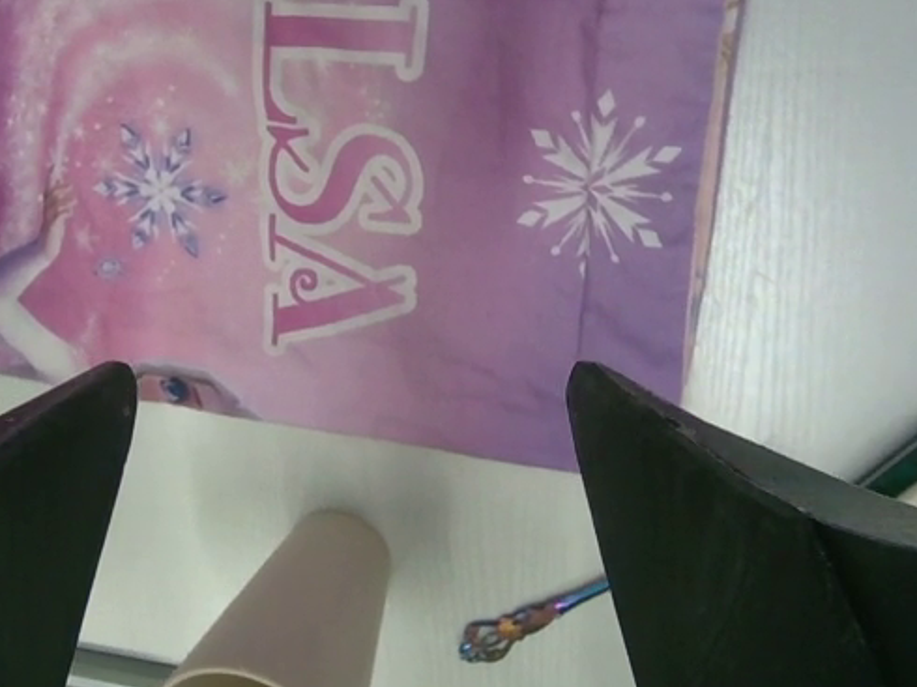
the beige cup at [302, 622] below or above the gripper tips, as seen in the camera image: below
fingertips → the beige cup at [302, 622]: 0.212 metres
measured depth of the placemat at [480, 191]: 0.324 metres
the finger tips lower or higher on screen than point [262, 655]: higher
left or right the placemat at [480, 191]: right
